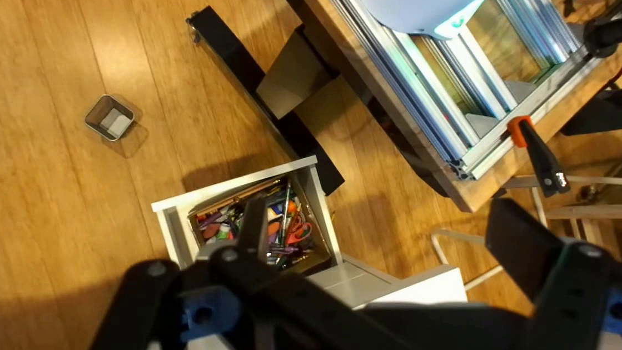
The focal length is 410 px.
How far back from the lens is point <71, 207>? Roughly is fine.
The depth is 105 cm.
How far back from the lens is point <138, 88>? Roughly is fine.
The depth is 110 cm.
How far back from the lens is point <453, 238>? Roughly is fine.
The depth is 141 cm.
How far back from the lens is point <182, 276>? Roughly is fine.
The depth is 11 cm.
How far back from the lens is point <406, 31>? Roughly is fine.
The depth is 51 cm.
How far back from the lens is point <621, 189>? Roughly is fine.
The depth is 155 cm.
